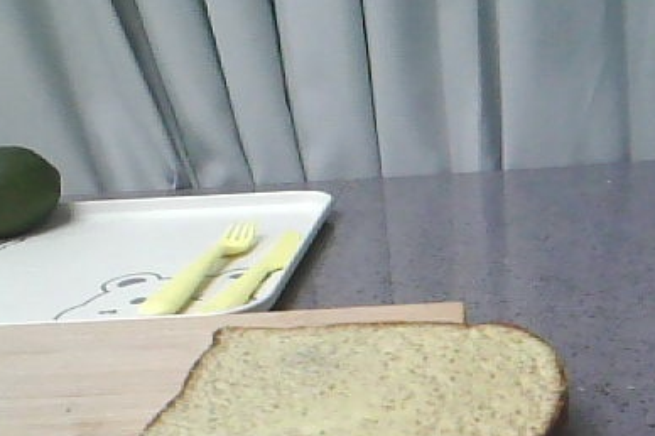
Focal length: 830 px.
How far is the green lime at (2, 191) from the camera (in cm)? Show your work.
Actual span ≈ 6.7 cm
Edges: (2, 147), (2, 237)
Span in the image = 237 - 147 = 90 px
Depth = focal length · actual span / span in the image = 830 · 6.7 / 90 = 61.8 cm
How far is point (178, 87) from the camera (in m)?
0.741
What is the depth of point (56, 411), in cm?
33.6
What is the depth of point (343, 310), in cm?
41.5
